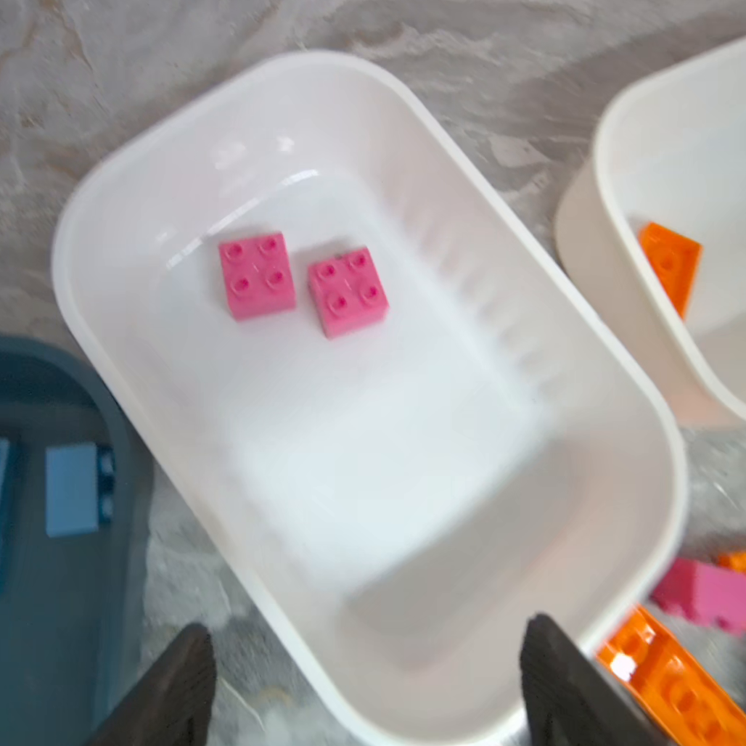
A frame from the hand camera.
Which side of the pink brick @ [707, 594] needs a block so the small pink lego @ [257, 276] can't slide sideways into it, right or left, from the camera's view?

left

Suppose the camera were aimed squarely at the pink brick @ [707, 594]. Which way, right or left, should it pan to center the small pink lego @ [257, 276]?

left

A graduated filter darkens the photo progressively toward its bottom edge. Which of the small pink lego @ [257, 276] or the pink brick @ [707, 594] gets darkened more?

the pink brick

